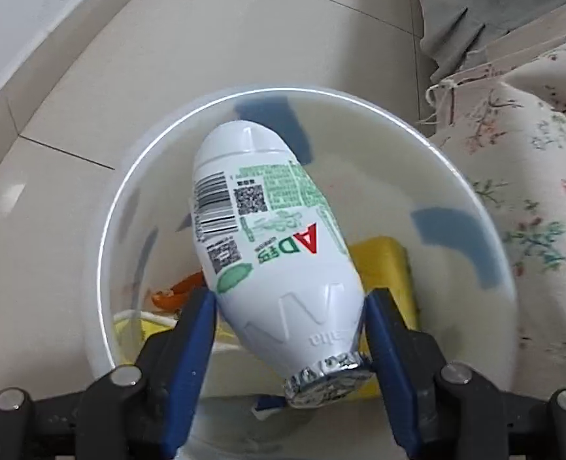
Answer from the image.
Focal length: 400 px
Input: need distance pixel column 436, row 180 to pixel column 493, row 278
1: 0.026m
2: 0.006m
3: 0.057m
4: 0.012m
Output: 3
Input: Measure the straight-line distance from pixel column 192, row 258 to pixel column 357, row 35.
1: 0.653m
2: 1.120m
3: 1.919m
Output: 1
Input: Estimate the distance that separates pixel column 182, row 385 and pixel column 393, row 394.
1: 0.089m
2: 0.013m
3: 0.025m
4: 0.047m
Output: 4
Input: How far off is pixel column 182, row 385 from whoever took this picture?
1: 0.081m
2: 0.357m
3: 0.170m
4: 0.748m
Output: 1
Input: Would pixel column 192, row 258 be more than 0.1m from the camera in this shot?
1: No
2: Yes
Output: 2
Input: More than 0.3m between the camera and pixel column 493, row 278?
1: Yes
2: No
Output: 2
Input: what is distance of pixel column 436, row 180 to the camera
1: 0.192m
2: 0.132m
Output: 1
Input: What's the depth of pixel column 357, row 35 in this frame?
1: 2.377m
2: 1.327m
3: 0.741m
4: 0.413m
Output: 3
